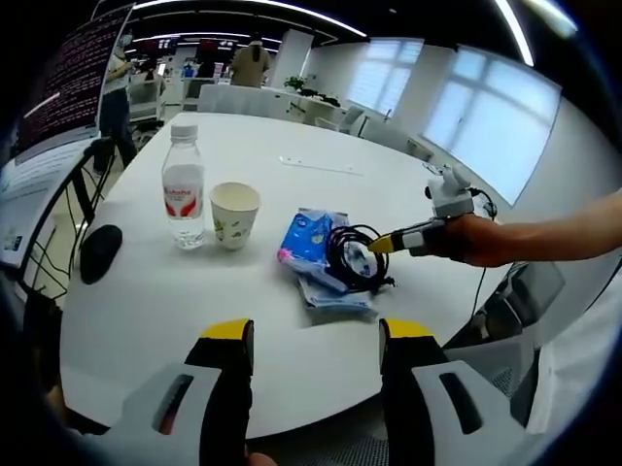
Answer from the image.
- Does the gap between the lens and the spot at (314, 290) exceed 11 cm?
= Yes.
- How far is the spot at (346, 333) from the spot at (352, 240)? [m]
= 0.160
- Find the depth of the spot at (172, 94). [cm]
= 294.2
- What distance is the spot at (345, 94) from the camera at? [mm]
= 3856
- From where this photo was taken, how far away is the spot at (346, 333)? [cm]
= 24.2
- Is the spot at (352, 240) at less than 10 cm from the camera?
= No.
